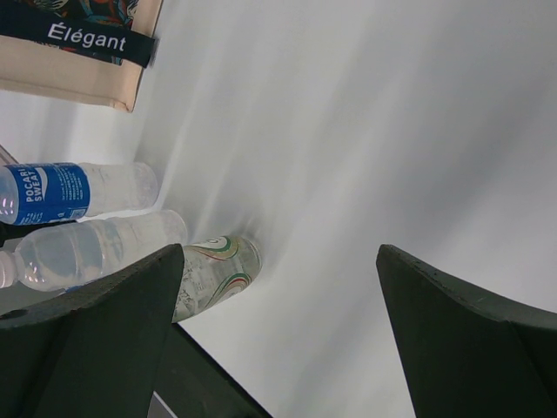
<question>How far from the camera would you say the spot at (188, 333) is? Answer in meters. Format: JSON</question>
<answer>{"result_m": 0.464}</answer>
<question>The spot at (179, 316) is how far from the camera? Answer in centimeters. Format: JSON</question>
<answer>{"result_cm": 29.1}</answer>
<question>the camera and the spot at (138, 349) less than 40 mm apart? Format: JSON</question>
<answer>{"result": false}</answer>
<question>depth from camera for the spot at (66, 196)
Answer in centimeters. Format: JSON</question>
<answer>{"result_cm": 35.7}</answer>
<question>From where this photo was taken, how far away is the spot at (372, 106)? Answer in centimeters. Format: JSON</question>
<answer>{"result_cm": 30.2}</answer>
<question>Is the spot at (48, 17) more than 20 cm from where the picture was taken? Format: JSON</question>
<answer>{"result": true}</answer>
